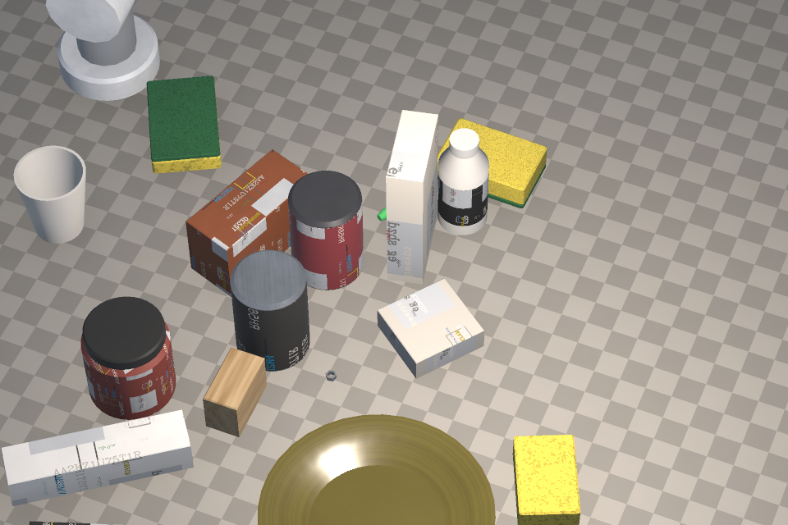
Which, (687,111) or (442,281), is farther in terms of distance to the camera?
(687,111)

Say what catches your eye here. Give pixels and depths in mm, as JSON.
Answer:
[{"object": "can", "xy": [271, 308], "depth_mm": 2307}]

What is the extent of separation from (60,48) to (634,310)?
0.694m

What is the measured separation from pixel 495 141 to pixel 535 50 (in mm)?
172

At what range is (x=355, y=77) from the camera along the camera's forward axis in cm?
263.5

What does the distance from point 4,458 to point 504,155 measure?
618mm

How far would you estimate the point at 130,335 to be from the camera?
2299 mm

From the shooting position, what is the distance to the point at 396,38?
8.762ft

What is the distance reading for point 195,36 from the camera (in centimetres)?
267.4

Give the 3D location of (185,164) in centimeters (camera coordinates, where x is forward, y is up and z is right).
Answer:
(254.2, 10.4, -22.1)

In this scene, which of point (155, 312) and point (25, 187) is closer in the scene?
point (155, 312)

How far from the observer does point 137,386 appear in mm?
2309

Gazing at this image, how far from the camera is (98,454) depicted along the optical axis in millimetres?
2287

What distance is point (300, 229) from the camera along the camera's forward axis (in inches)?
93.93

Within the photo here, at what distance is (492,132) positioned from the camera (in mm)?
2541

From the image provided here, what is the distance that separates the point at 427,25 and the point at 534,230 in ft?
1.034

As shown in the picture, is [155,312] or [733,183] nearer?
[155,312]

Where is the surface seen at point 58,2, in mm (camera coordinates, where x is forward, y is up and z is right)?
(2517, 273, -352)
